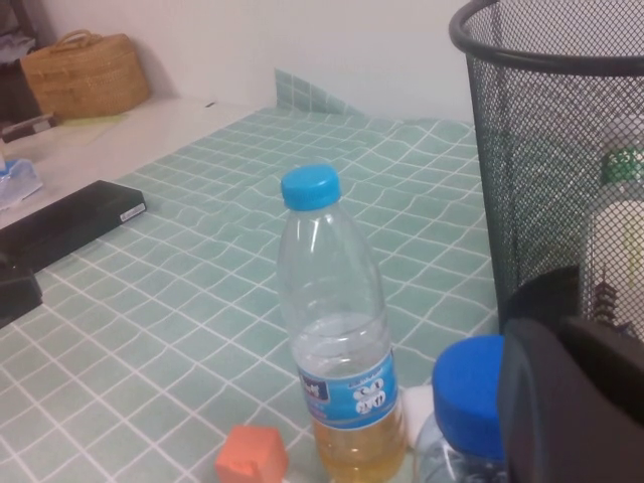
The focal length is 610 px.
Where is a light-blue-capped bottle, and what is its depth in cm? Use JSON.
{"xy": [339, 333], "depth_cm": 36.3}
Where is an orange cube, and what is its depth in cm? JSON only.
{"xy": [253, 456], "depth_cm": 43.0}
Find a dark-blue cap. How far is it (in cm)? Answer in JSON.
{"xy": [468, 399], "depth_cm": 20.8}
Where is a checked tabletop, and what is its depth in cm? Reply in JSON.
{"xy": [202, 292], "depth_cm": 70.6}
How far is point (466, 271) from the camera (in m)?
0.635
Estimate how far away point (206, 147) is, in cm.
113.8
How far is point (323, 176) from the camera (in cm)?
33.4
